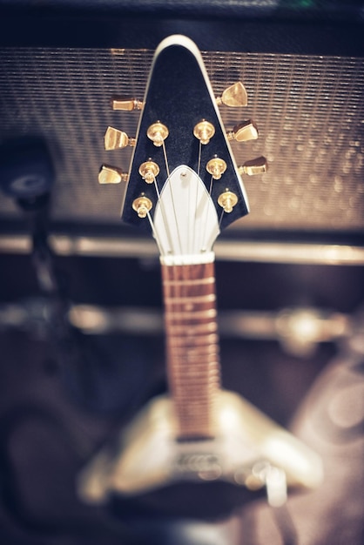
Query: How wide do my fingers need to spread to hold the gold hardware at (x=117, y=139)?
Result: 1.8 centimetres
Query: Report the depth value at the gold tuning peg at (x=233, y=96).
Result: 64.3 centimetres
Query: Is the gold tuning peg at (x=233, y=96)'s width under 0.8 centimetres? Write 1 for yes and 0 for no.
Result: 0
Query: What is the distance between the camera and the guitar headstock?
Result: 68.9 centimetres
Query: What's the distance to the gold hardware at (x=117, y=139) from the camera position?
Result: 66.7 centimetres
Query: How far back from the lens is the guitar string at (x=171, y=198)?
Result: 72.7 centimetres
